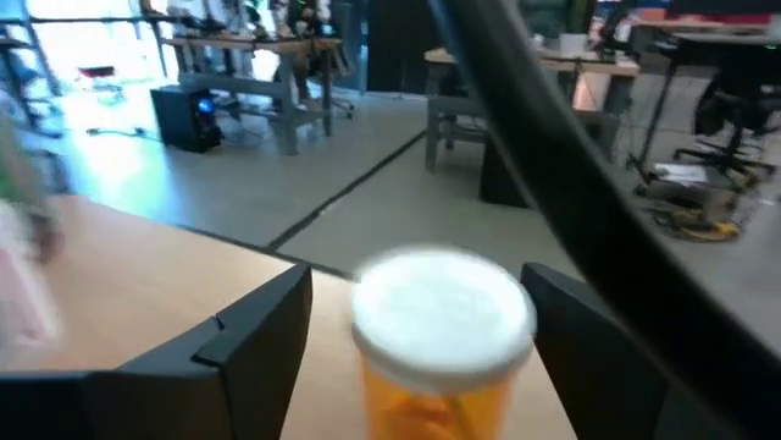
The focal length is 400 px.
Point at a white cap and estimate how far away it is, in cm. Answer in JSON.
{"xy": [442, 324], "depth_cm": 9.1}
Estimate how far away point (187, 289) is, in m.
0.201
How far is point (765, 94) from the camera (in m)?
2.400
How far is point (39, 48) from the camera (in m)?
3.646
